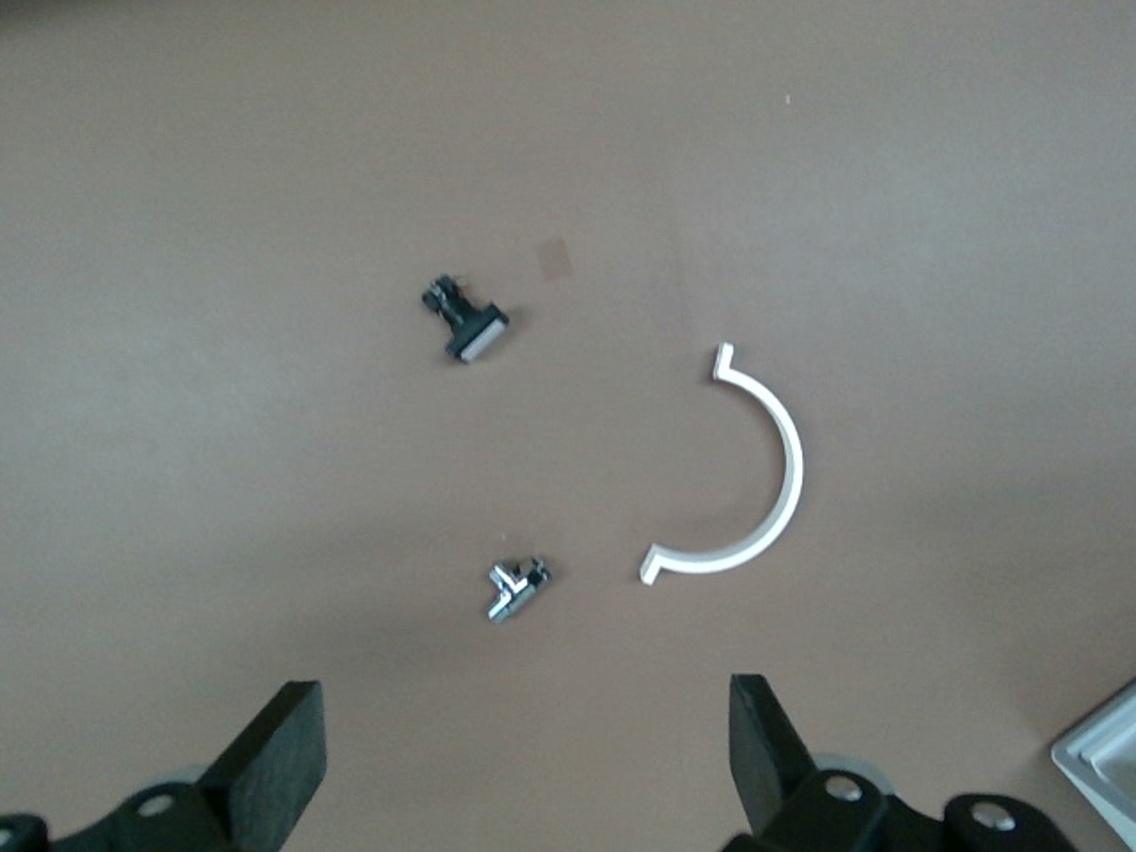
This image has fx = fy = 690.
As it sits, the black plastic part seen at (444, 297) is 3 cm tall.
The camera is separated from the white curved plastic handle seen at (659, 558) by 53 cm.
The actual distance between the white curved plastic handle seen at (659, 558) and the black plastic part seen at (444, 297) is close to 26 cm.
